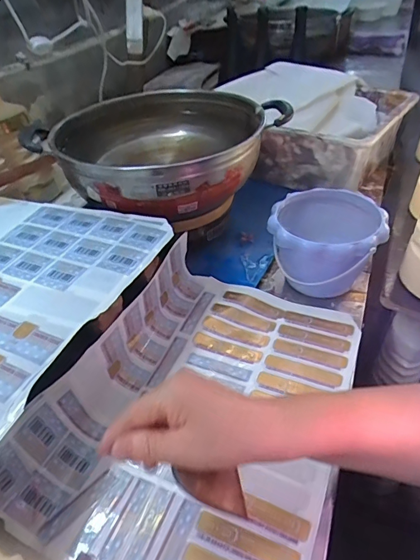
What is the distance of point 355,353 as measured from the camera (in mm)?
536

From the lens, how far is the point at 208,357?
0.54 m

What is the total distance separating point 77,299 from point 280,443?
259 mm

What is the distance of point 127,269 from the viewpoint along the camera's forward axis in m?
0.48

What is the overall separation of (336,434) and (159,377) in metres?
0.26

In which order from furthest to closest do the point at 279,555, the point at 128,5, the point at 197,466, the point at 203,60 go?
the point at 203,60, the point at 128,5, the point at 279,555, the point at 197,466

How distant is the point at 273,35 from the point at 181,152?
0.97 meters

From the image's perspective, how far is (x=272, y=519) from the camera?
0.39m

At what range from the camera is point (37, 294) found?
46.4cm

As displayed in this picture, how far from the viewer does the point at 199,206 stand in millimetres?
600

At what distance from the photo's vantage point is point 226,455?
304 mm

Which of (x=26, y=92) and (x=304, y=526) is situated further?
(x=26, y=92)

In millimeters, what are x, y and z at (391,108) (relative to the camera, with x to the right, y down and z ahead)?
(460, -436, 1055)

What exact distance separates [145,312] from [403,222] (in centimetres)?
46.7

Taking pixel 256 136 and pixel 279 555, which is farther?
pixel 256 136

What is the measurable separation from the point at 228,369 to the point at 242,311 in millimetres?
104

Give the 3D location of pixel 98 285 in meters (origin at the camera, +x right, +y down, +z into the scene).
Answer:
(-0.124, 0.006, 0.464)

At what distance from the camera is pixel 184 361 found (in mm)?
543

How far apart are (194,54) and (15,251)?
5.126 ft

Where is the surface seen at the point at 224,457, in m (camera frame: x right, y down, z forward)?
(0.010, 0.130, 0.304)

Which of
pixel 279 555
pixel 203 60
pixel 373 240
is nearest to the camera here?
pixel 279 555

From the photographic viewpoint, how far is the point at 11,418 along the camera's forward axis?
0.35 meters

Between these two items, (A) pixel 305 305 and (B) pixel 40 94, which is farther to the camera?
(B) pixel 40 94
